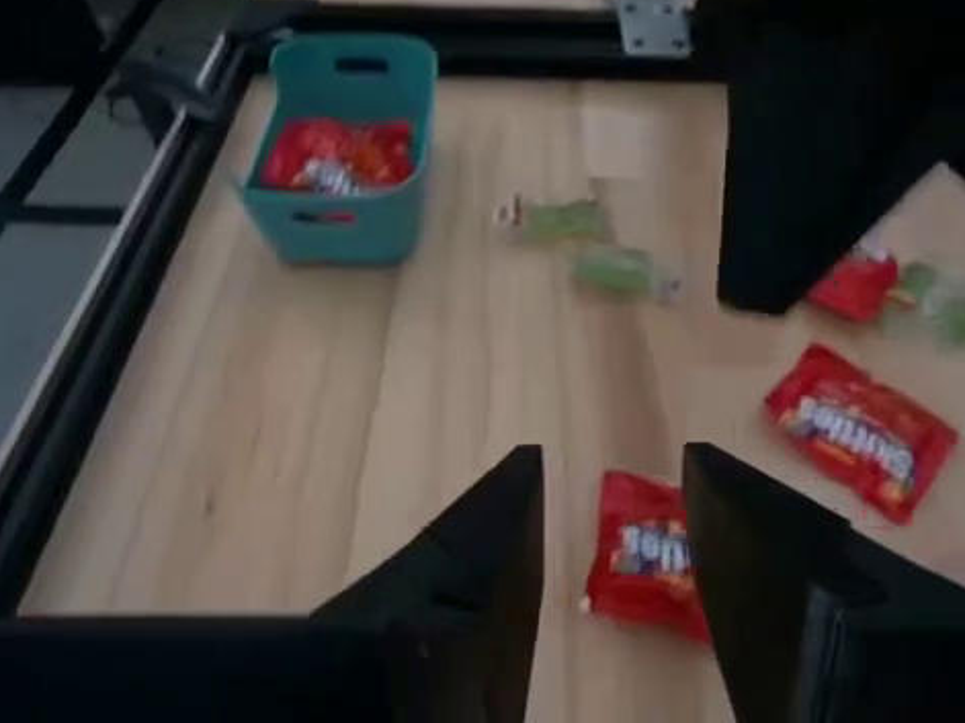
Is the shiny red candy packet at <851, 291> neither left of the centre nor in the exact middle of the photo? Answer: Yes
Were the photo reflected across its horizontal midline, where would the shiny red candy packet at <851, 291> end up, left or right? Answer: Right
